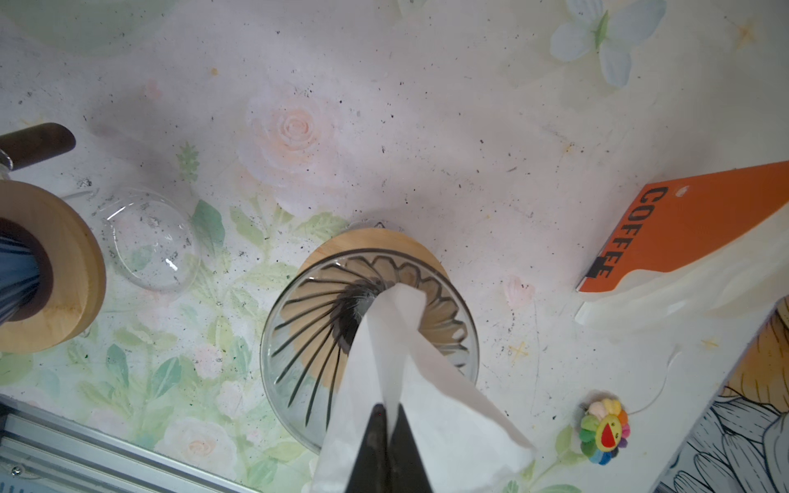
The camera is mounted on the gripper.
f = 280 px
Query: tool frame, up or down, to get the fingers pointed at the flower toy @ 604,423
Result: Down.
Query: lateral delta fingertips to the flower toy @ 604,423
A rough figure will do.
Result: Right by 25 centimeters.
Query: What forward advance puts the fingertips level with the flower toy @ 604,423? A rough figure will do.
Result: 14 centimeters.
